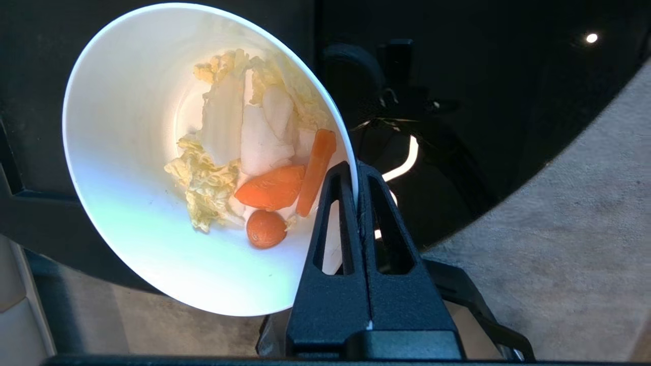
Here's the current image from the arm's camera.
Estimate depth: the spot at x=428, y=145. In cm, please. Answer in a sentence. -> The camera sees the spot at x=428, y=145 at a depth of 27.8 cm.
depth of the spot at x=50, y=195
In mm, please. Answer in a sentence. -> In camera coordinates, the spot at x=50, y=195 has a depth of 383 mm.
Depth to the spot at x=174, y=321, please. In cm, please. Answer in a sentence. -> Along the camera's viewing axis, the spot at x=174, y=321 is 107.2 cm out.
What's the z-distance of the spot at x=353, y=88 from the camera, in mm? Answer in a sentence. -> The camera sees the spot at x=353, y=88 at a depth of 273 mm.
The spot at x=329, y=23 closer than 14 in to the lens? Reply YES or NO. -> YES
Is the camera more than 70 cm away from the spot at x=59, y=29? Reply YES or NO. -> NO
